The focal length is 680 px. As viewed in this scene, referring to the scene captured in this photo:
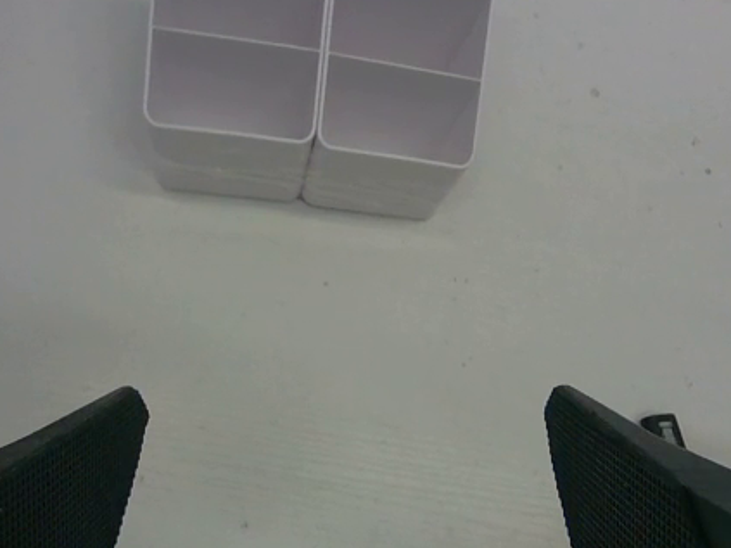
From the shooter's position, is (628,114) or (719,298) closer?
(719,298)

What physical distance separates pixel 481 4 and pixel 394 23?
53mm

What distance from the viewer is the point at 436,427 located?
1.327 feet

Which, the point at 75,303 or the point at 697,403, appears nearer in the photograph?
the point at 75,303

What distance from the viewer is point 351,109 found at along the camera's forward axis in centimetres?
41.4

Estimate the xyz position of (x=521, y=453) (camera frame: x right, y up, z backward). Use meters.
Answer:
(0.096, -0.111, -0.408)

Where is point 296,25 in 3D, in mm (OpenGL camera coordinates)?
(-41, 146, -409)

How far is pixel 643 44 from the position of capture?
57.6 centimetres

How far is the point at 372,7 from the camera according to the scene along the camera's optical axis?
41.2 centimetres

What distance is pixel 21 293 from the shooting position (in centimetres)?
39.0

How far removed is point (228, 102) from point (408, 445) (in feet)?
0.750

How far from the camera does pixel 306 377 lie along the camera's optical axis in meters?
0.403

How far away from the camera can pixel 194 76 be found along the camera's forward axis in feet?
1.275

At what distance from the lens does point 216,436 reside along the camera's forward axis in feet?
1.241

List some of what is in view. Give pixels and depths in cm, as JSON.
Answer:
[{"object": "tray", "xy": [398, 182], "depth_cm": 41.7}]

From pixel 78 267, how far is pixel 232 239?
3.65 inches

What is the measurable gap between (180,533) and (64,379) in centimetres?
10.8

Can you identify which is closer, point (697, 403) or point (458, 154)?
point (458, 154)
